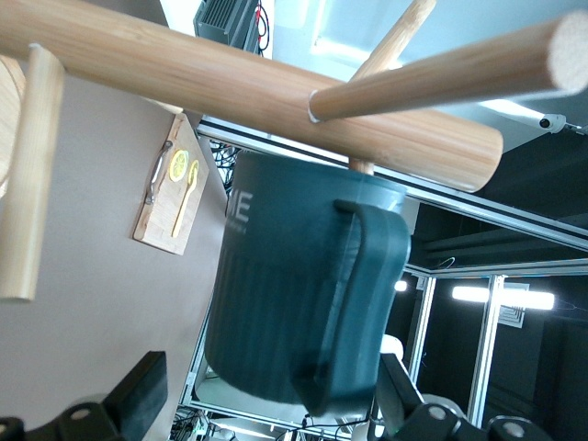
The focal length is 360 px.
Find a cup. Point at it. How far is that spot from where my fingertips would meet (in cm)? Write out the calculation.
Where the fingertips would meet: pixel (274, 359), depth ≈ 16.4 cm
Cup: pixel (315, 248), depth ≈ 12.1 cm
Forward = object depth - fingertip depth = 12.1 - 16.4 = -4.3 cm
Right of the fingertips ≈ 1.7 cm
Down from the fingertips ≈ -5.4 cm
Straight-line distance = √(forward² + right² + down²) = √((-4.3)² + 1.7² + (-5.4)²) = 7.1 cm
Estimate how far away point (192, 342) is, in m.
1.63
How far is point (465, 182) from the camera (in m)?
0.13
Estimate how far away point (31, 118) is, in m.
0.10
